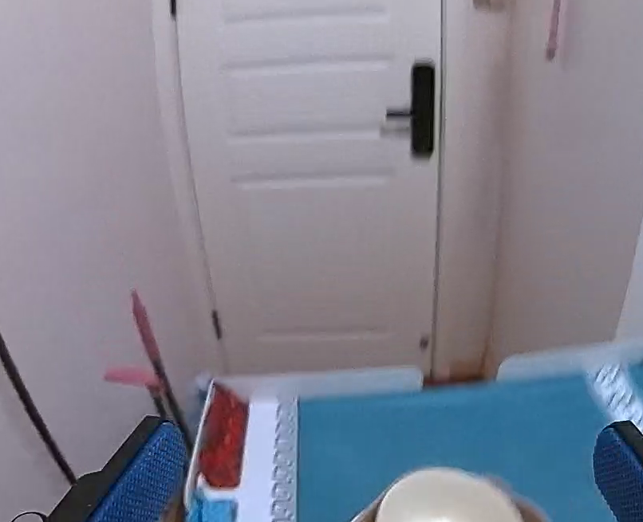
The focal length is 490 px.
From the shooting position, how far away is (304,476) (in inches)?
20.07

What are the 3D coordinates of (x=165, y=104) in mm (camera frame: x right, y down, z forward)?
(-464, -461, 1340)

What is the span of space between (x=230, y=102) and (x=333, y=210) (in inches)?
17.41

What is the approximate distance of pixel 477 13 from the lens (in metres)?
1.17

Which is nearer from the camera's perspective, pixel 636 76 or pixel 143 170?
pixel 636 76

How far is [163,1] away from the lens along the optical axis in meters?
1.22

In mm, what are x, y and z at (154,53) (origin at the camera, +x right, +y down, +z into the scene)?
(-491, -598, 1266)

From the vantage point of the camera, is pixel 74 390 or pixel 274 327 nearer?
pixel 74 390

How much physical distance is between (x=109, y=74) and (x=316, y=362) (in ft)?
3.57

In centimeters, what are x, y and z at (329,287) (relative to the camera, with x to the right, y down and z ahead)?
(2.6, 8.0, 150.7)

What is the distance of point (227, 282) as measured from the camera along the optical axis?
154.4cm

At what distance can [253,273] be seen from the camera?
152.4 cm

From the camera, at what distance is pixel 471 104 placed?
1.26 metres

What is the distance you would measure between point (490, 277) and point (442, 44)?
0.71 m

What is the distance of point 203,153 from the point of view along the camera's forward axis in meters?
1.41

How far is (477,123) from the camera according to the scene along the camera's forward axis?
4.198ft

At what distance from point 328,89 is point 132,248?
26.41 inches

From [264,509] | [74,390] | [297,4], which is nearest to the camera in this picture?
[264,509]

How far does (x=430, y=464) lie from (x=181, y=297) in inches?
45.15

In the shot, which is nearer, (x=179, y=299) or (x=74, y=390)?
(x=74, y=390)

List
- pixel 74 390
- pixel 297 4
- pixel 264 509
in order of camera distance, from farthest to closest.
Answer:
1. pixel 297 4
2. pixel 74 390
3. pixel 264 509

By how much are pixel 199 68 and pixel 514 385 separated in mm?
1194

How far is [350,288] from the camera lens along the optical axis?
1502 millimetres
